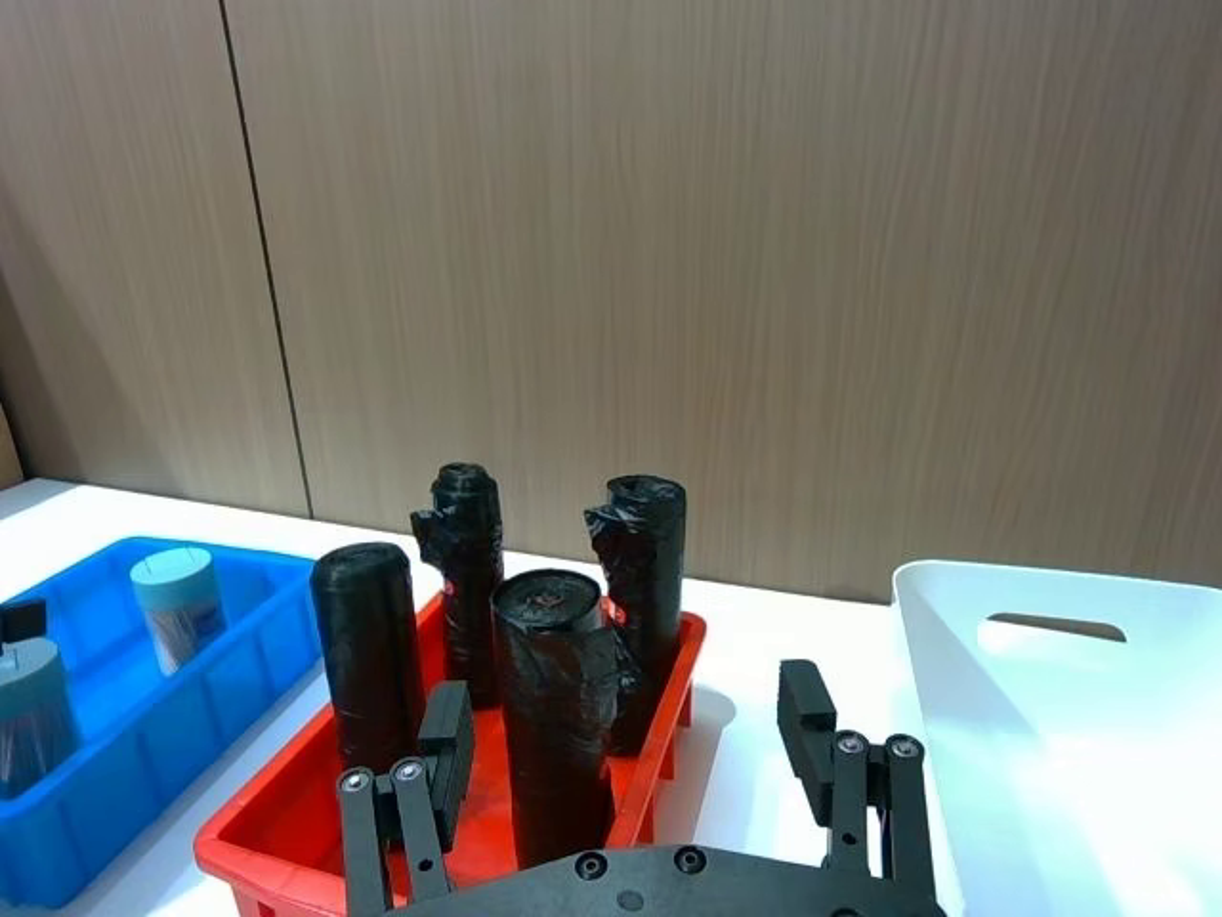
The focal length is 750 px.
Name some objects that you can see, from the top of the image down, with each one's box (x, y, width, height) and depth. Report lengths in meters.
1. black plastic bag roll: [411, 462, 93, 247]; 0.444 m
2. black plastic bag roll: [584, 476, 101, 279]; 0.410 m
3. blue plastic tray: [0, 539, 319, 368]; 0.395 m
4. black plastic bag roll: [311, 543, 115, 231]; 0.338 m
5. white plastic bin: [894, 562, 328, 355]; 0.444 m
6. black plastic bag roll: [493, 569, 124, 300]; 0.296 m
7. red plastic basket: [195, 596, 511, 321]; 0.350 m

